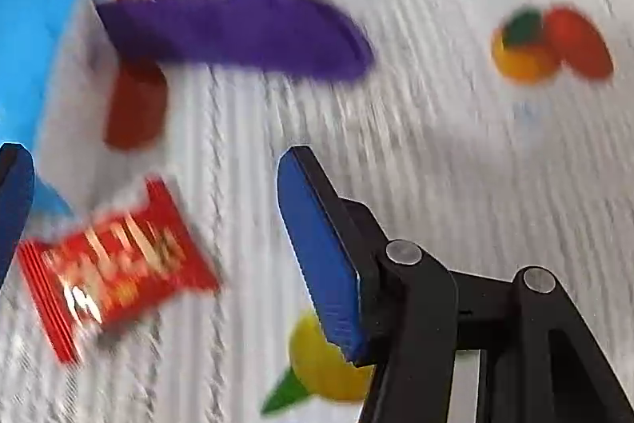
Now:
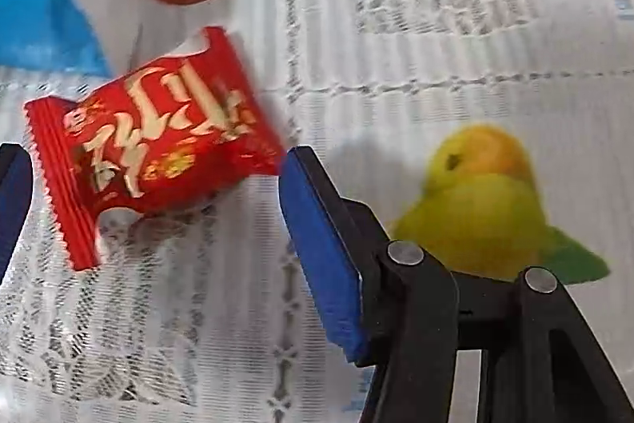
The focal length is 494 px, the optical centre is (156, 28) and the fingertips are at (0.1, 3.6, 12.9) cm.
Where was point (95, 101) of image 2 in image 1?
[64, 245]
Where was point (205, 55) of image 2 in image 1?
[143, 206]
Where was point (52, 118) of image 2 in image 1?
[34, 256]
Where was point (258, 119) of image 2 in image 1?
[188, 252]
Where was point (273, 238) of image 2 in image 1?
[204, 336]
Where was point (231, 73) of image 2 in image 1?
[165, 217]
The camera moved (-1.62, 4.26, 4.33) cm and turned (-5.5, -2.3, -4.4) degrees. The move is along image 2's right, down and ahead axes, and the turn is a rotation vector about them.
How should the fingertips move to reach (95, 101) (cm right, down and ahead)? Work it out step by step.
Match in image 1: (64, 245)
Lens distortion: too large to triangulate
Estimated depth ≈ 13.7 cm
Right of the camera = (x − centre x) × depth ÷ focal length = (95 − 156) × 13.7 ÷ 494 = -1.7 cm
Down from the camera = (y − centre y) × depth ÷ focal length = (101 − 28) × 13.7 ÷ 494 = 2.0 cm
Offset = (right, down, depth) − fingertips = (-1.7, 2.0, 13.7) − (0.1, 3.6, 12.9) = (-1.8, -1.6, 0.8) cm
If I closed now, would that point be between the fingertips? maybe
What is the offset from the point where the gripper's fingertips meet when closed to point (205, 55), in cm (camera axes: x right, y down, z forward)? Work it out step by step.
Match in image 1: (143, 206)
Lens distortion: too large to triangulate
Estimated depth ≈ 14.4 cm
Right of the camera = (x − centre x) × depth ÷ focal length = (205 − 156) × 14.4 ÷ 494 = 1.4 cm
Down from the camera = (y − centre y) × depth ÷ focal length = (55 − 28) × 14.4 ÷ 494 = 0.8 cm
Offset = (right, down, depth) − fingertips = (1.4, 0.8, 14.4) − (0.1, 3.6, 12.9) = (1.3, -2.8, 1.5) cm
If I closed now, would that point be between the fingertips? no
